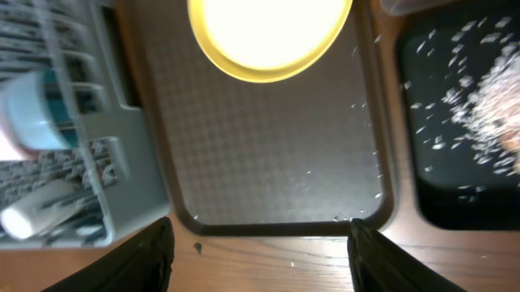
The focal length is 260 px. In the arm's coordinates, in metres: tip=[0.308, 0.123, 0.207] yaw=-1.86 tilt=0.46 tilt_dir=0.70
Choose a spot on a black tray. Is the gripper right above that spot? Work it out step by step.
Black tray: at (470, 209)
Where the gripper would land: (333, 142)
Gap right in the image ≈ 0.133 m
Gap up in the image ≈ -0.057 m
Image right, in the arm's axes = (cos(yaw), sin(yaw)) = (cos(-1.86), sin(-1.86)) = (-0.285, -0.958)
Image up, in the arm's axes = (-sin(yaw), cos(yaw)) = (0.958, -0.285)
Move = gap right * image right + gap up * image up = 0.133 * (-0.285, -0.958) + (-0.057) * (0.958, -0.285) = (-0.093, -0.111) m
New position = tip + move = (0.308, 0.123) + (-0.093, -0.111) = (0.215, 0.012) m
Distance to move = sqrt((-0.093)^2 + (-0.111)^2) = 0.145 m
Lined up (within 0.02 m)? 0.145 >= 0.02, so no
